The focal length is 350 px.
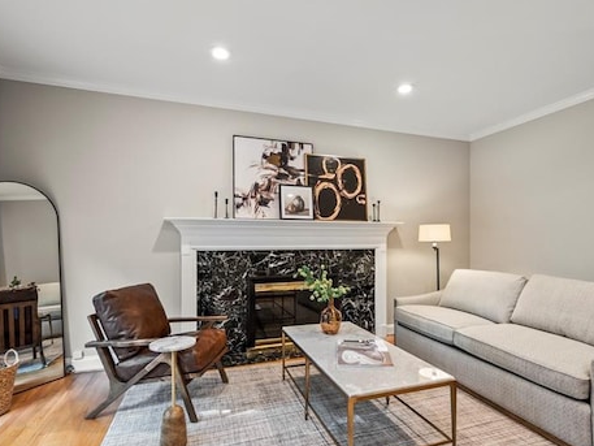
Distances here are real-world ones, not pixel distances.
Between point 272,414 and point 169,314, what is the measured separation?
1664 mm

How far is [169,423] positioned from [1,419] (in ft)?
4.59

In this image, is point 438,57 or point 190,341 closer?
point 190,341

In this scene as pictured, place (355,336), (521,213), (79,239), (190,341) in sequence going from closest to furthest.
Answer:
(190,341) → (355,336) → (79,239) → (521,213)

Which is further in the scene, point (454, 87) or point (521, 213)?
point (521, 213)

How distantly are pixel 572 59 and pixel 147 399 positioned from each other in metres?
4.37

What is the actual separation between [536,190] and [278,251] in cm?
304

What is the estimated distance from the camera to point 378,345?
249 cm

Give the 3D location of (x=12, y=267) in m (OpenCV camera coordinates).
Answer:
(-2.37, 0.38, 3.08)

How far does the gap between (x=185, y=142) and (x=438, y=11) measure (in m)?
2.61

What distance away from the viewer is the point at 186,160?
377cm

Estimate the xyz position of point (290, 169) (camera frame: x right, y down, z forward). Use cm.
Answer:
(-6, -60, 406)

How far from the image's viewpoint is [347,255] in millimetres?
4172

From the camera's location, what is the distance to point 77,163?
3457mm

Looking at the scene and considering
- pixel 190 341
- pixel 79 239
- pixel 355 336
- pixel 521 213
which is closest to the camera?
pixel 190 341

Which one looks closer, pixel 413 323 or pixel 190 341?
pixel 190 341

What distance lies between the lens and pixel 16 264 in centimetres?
310

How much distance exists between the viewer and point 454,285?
12.3ft

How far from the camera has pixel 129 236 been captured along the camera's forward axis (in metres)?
3.55

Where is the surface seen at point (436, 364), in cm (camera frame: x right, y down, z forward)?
(128, 130, 311)

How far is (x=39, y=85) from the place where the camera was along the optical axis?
11.2ft

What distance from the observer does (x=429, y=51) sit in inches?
109

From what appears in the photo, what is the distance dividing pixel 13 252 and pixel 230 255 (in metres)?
1.81
